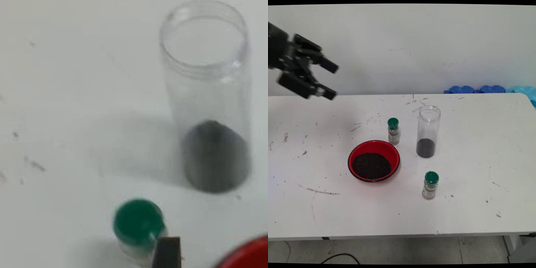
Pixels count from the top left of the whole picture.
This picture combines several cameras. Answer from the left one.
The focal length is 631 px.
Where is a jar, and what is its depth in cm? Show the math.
Pixel: (207, 95)
Edge pixels: (170, 98), (249, 94)
Span in pixels = √((249 − 170)² + (98 − 94)²) = 79 px
True span ≈ 5.9 cm
Distance from the camera = focal length × true span / span in pixels = 631 × 5.9 / 79 = 47.1 cm
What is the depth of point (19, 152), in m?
0.613
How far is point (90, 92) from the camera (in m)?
0.642
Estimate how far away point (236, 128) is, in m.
0.491
